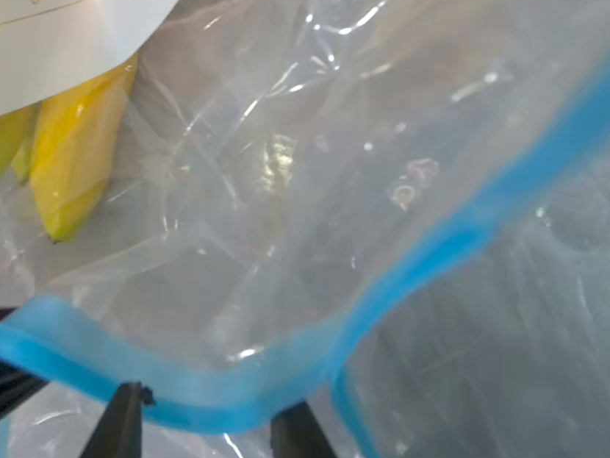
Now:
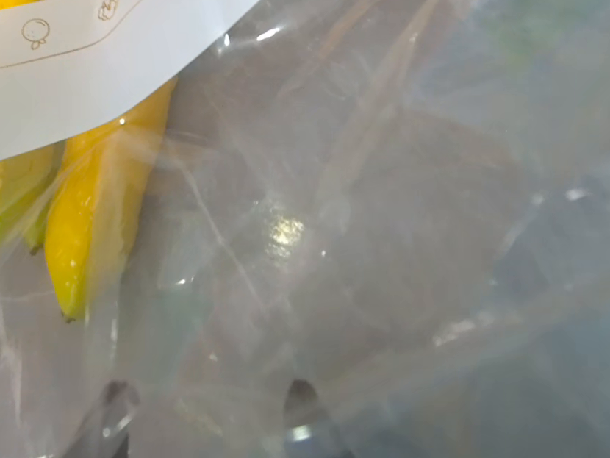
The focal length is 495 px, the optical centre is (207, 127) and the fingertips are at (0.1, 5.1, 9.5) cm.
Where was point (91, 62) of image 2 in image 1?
[86, 16]
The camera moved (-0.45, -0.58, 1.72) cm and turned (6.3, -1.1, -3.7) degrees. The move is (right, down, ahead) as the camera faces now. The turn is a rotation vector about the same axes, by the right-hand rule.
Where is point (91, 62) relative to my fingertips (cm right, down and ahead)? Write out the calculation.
Match in image 1: (86, 16)
Lens distortion: small, but non-square pixels can throw off triangulation
Depth ~ 17.2 cm
Right of the camera ~ -4.0 cm
Down from the camera ~ -2.1 cm
Offset = (right, down, depth) - fingertips = (-4.0, -2.1, 17.2) - (0.1, 5.1, 9.5) = (-4.1, -7.2, 7.7) cm
Between the fingers? no
